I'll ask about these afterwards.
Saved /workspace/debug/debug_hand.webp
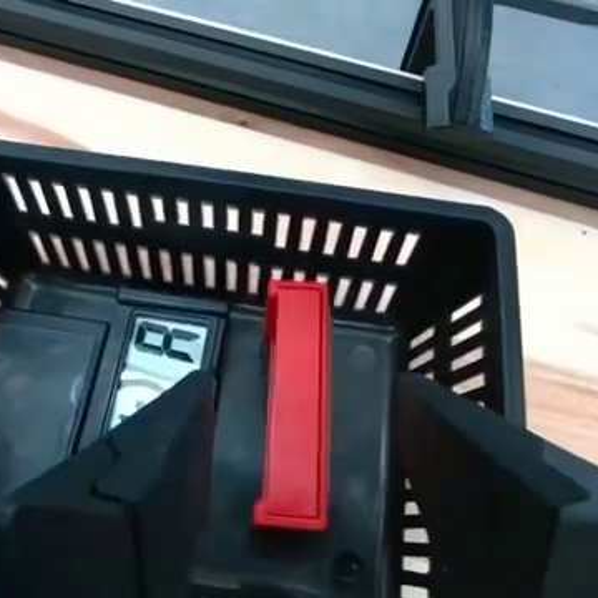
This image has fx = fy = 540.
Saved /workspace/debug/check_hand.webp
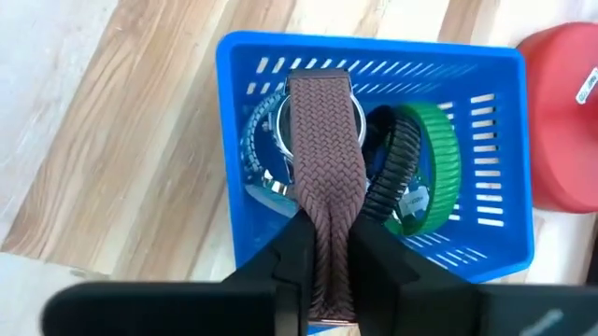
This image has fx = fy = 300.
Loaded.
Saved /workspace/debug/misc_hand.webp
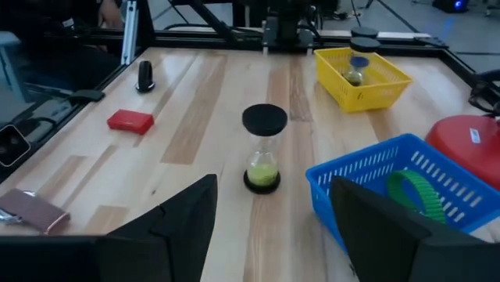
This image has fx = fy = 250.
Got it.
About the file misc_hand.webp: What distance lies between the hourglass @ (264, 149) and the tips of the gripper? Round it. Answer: Approx. 6 inches
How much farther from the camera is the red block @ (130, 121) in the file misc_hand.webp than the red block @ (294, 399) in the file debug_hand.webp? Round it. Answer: 10 inches
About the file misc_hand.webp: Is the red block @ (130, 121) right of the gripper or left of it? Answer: Left
